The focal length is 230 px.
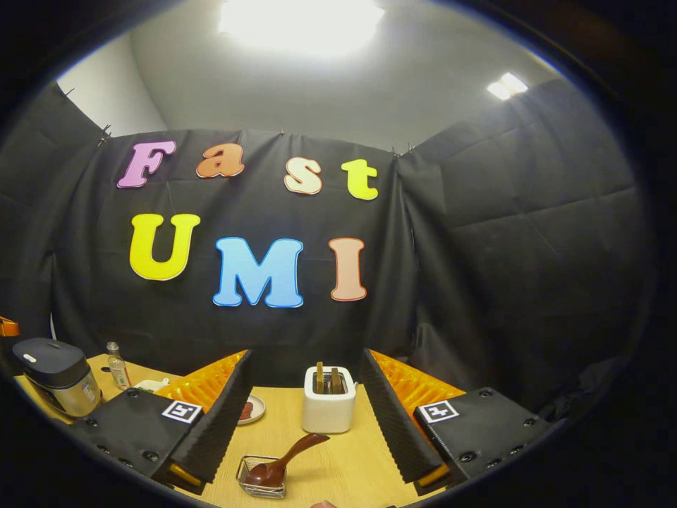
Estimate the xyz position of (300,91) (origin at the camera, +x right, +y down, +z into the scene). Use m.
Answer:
(-0.357, -2.155, 1.952)

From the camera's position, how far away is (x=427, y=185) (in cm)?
108.8

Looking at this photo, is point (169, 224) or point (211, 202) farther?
point (211, 202)

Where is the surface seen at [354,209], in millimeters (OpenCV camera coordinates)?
(86, -260, 1167)

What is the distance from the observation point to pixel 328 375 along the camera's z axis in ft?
1.72

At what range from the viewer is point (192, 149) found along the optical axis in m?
0.92

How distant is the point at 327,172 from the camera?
1.19m

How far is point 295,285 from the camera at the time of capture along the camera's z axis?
3.093ft

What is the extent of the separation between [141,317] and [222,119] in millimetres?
3089

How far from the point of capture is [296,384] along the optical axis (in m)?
0.83

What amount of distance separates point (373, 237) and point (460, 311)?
1.948ft

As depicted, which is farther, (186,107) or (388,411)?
(186,107)

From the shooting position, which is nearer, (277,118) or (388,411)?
(388,411)

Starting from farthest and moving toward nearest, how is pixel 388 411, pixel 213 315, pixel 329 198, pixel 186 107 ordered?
1. pixel 186 107
2. pixel 329 198
3. pixel 213 315
4. pixel 388 411

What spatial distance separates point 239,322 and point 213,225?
0.49 m

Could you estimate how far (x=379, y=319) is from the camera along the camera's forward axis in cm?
103.3

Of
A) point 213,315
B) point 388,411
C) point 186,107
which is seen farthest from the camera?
point 186,107

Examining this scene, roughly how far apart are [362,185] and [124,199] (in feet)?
4.28

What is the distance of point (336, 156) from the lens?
126.7cm

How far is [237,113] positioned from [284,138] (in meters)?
2.02

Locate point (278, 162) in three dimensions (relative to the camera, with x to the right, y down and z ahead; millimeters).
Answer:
(-307, -556, 1091)

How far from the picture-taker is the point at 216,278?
2.729ft

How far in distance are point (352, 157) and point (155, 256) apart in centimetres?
125.4
